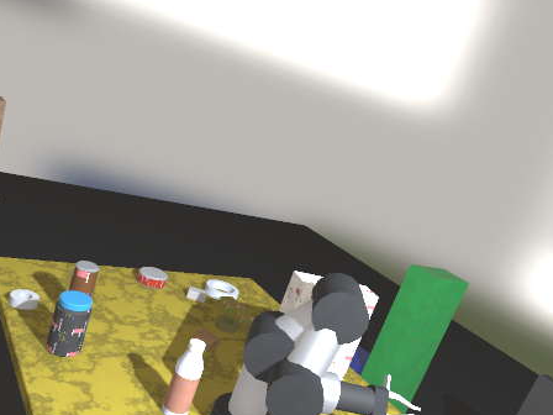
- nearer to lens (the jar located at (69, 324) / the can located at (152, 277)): jar
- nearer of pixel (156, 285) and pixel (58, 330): pixel (58, 330)
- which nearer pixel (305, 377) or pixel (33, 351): pixel (305, 377)
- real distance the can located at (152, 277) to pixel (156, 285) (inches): 1
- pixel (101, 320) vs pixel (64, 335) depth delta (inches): 8
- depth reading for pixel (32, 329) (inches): 41
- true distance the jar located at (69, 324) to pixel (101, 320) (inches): 8
